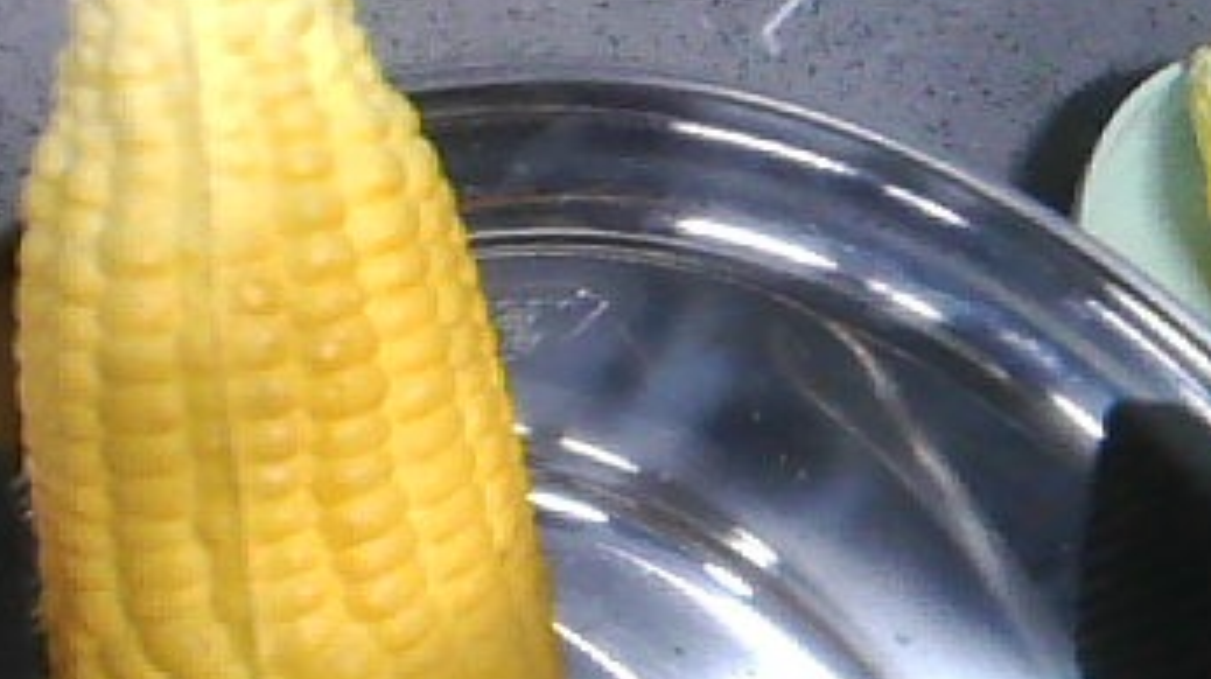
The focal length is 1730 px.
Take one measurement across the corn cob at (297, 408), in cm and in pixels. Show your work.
Physical size ≈ 4.4 cm
Endpoints: (28, 453), (501, 374)
Size in pixels = √((501 - 28)² + (453 - 374)²) = 480 px
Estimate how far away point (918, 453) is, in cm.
24.1
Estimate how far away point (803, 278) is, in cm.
22.6
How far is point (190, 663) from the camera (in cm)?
13.8
